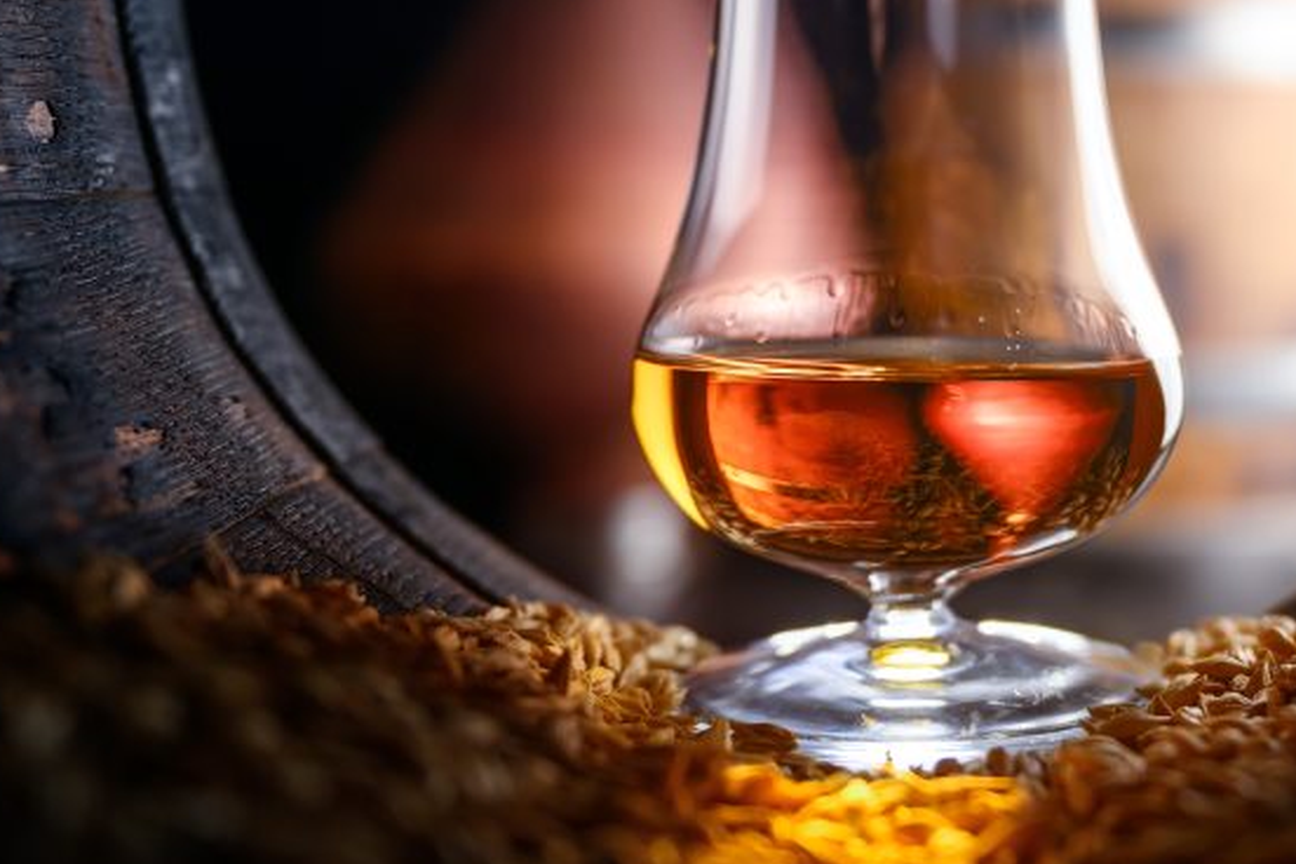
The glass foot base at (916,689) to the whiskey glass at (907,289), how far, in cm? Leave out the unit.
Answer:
5.7
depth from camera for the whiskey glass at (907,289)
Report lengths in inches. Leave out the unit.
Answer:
13.2
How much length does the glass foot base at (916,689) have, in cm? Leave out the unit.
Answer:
6.0
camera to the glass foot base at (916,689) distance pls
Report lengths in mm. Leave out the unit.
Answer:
311
